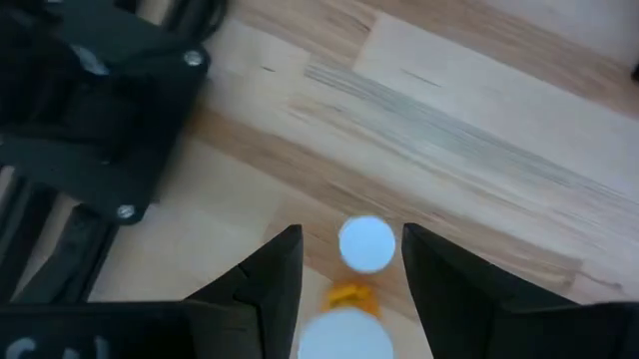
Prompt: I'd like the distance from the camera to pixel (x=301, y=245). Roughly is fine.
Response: 9 cm

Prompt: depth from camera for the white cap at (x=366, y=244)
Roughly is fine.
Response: 15 cm

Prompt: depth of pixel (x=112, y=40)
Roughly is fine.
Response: 20 cm

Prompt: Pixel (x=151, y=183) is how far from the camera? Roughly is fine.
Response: 21 cm

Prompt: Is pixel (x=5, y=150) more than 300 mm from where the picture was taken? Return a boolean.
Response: false

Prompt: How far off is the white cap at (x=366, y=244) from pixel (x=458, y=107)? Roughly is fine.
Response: 12 cm

